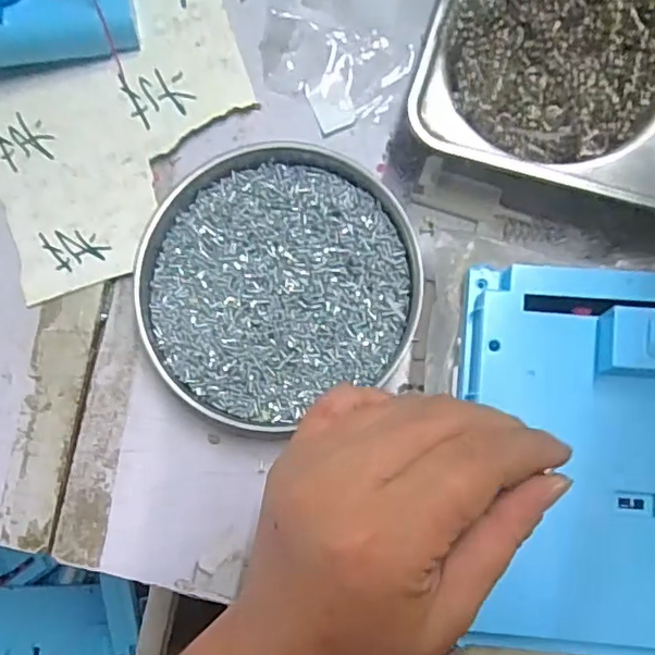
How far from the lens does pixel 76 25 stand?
335 mm

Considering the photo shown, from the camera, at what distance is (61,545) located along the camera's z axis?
0.307m

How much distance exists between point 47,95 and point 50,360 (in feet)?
0.466

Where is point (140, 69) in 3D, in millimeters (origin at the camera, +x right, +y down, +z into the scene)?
(-98, -131, 349)

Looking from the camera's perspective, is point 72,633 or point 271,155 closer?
point 271,155

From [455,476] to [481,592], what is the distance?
0.043 meters

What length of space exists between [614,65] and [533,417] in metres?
0.162

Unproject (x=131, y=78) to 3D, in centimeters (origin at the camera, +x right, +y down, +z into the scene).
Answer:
(-10.3, -12.6, 34.8)

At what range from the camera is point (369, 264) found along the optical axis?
1.036 ft

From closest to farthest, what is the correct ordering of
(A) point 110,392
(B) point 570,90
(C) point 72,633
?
1. (B) point 570,90
2. (A) point 110,392
3. (C) point 72,633

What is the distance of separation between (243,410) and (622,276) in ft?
0.586

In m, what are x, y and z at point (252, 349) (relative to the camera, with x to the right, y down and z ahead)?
(-0.037, 0.013, 0.312)

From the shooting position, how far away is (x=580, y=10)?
0.295 meters

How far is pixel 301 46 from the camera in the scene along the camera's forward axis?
1.153 feet

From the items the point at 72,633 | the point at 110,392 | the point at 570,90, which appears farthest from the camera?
the point at 72,633

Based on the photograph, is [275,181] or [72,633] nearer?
[275,181]

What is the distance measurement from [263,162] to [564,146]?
0.140 m

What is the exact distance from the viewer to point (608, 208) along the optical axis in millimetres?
318

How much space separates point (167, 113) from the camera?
0.345m

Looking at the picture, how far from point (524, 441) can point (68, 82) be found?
0.999ft

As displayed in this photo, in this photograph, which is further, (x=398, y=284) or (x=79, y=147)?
(x=79, y=147)

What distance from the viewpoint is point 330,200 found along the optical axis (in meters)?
0.321

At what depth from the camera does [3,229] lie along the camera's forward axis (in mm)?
337
